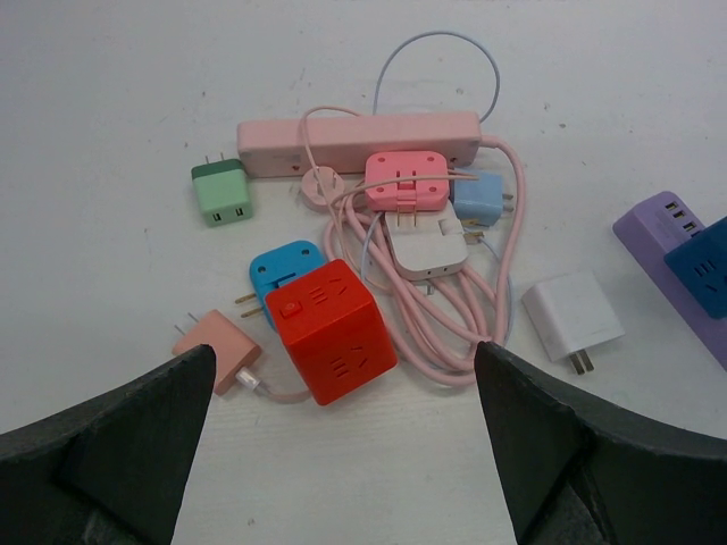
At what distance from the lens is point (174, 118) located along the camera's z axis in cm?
40.6

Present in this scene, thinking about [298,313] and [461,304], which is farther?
[461,304]

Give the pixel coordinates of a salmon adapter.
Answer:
[218, 346]

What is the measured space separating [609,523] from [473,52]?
1.629 ft

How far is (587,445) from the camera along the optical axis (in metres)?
0.07

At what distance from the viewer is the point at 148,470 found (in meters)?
0.10

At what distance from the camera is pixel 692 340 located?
1.159ft

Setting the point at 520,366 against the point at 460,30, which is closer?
the point at 520,366

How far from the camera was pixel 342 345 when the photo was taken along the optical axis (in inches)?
10.28

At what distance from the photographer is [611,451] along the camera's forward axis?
6.8 cm

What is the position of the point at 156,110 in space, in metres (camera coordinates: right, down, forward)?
(-0.200, -0.154, 0.409)

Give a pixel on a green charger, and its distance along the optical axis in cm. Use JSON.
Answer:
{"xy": [222, 193], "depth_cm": 34.8}

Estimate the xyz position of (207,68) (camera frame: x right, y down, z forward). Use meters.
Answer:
(-0.162, -0.206, 0.435)

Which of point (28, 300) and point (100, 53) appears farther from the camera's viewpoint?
point (100, 53)

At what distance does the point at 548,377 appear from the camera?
10.8cm

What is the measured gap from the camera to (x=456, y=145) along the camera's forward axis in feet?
1.20

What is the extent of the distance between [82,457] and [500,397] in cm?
9.7

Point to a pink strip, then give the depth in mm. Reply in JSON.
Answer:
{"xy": [352, 136], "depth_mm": 354}

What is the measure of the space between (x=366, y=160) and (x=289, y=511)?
26.8 cm

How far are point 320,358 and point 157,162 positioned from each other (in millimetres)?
249

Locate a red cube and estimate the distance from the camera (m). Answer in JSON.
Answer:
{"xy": [331, 329], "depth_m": 0.253}

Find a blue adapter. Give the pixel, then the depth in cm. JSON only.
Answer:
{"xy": [282, 263], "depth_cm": 33.6}
